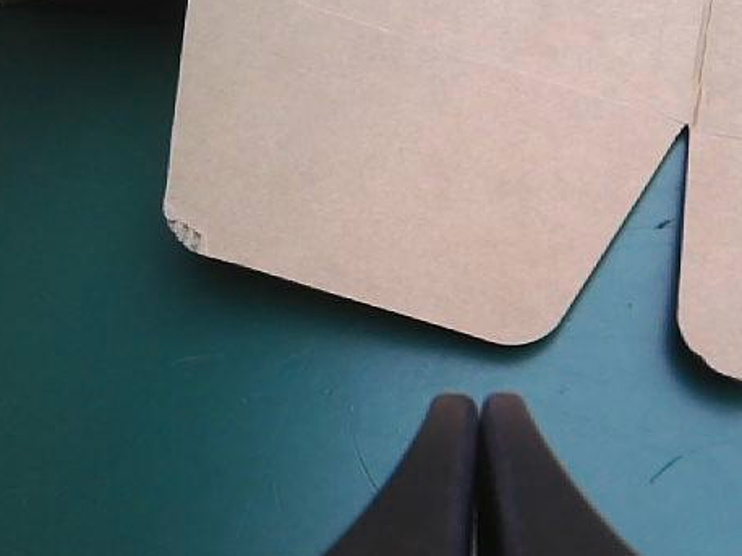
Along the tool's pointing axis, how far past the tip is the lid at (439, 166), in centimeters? Something like 16 centimeters.
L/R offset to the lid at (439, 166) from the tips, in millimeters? Should be 11 millimeters to the left.
